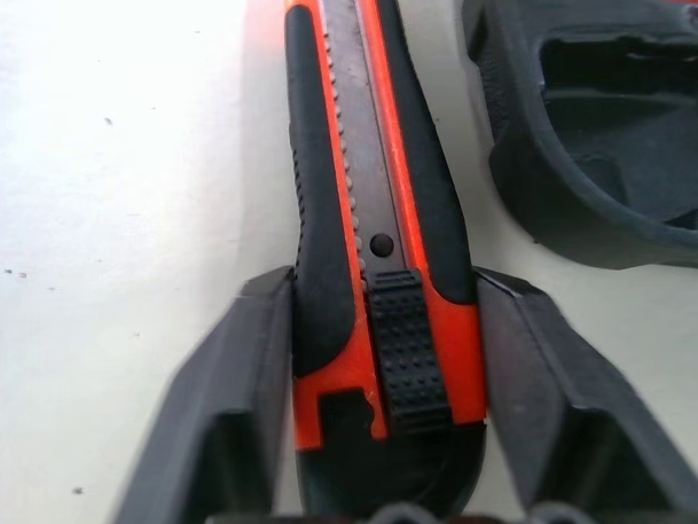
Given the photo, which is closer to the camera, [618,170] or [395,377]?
[395,377]

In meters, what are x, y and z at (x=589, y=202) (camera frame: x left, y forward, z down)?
(-0.045, 0.084, -0.011)

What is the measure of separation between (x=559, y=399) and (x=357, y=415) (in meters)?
0.04

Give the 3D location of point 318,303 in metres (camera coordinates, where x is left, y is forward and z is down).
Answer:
(0.006, 0.087, 0.008)

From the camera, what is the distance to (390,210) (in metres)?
0.09

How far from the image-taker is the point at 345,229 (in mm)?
92

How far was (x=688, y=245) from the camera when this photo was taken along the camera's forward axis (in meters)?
0.08

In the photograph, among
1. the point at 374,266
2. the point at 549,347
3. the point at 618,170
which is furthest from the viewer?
the point at 618,170

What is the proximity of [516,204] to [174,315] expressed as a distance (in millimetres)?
83

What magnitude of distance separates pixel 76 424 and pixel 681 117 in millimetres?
161

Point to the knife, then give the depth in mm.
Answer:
(374, 212), 94 mm

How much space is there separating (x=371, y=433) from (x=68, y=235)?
80 millimetres

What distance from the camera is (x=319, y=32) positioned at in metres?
0.11

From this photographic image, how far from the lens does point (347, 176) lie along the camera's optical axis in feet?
0.32

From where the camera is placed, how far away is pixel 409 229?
0.306 feet

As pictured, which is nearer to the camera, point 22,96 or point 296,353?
point 296,353

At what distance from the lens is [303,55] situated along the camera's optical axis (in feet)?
0.34

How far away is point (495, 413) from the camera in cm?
8.4
